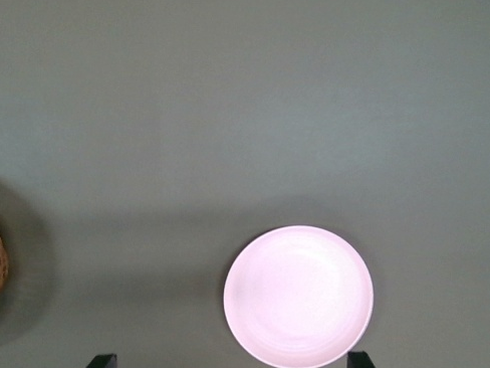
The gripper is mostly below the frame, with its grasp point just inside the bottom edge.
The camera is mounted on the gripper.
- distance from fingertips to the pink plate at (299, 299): 372 millimeters.
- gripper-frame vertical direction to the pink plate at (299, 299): Down.
